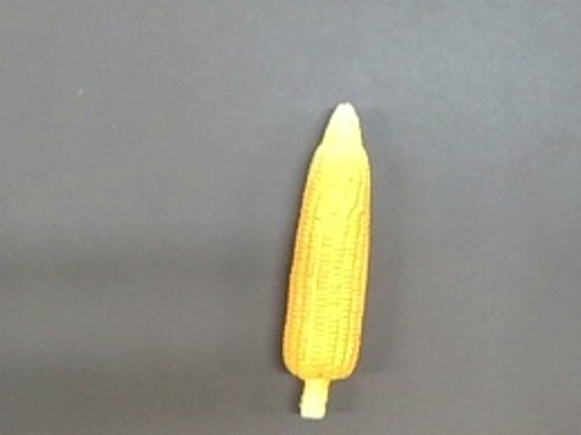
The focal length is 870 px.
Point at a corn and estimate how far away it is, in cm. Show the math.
Pixel: (330, 261)
Opposite edges: (314, 419), (346, 104)
Size in pixels = sqrt((346 - 314)**2 + (419 - 104)**2) = 317 px
Physical size ~ 21.1 cm
Distance from the camera = focal length * physical size / size in pixels = 870 * 21.1 / 317 = 57.9 cm
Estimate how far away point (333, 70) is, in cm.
58.5
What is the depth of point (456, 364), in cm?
60.9
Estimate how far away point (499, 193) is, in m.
0.595
